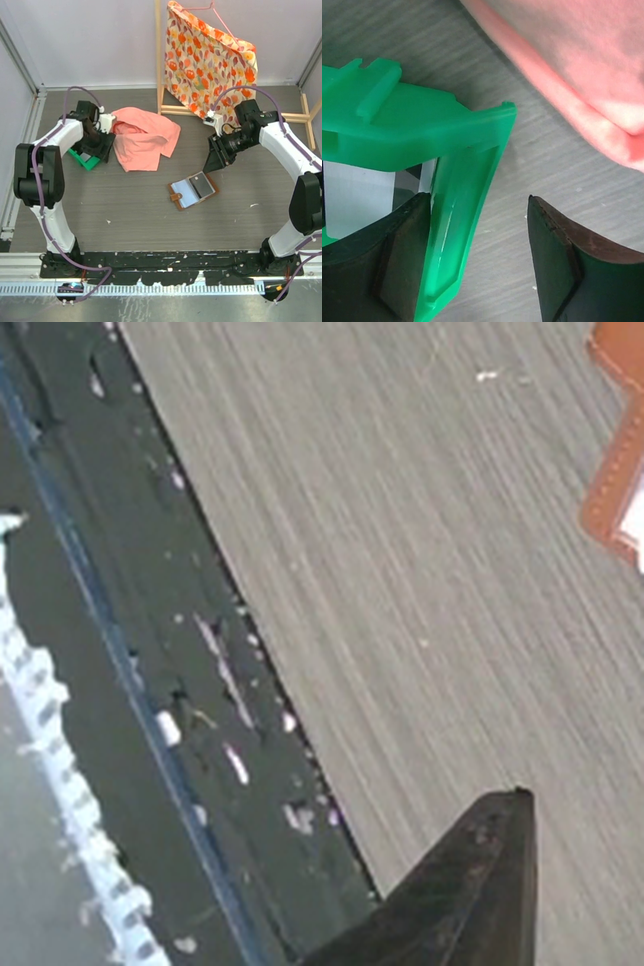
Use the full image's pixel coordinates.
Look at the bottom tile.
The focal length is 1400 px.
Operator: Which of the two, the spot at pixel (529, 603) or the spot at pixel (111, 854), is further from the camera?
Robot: spot at pixel (111, 854)
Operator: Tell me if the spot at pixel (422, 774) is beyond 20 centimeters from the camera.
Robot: yep
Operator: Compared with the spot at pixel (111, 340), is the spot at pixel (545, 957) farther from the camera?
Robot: nope
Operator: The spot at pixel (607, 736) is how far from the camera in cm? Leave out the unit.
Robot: 32.7
